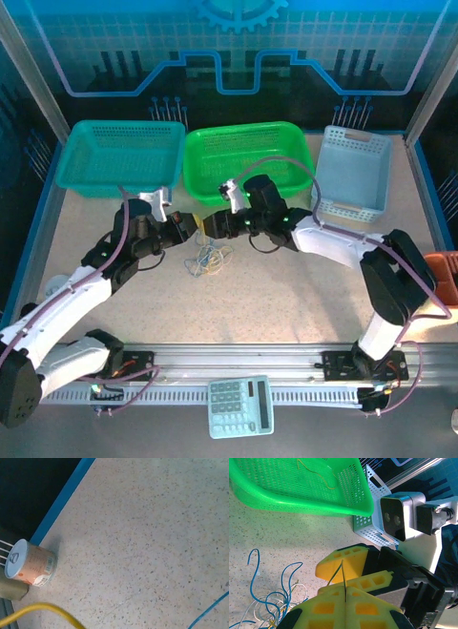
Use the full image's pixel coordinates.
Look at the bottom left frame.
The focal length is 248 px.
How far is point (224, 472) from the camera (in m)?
0.284
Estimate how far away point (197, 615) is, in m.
0.247
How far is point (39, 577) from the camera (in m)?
0.445
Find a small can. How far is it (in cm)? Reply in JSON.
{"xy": [30, 563], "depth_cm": 42.3}
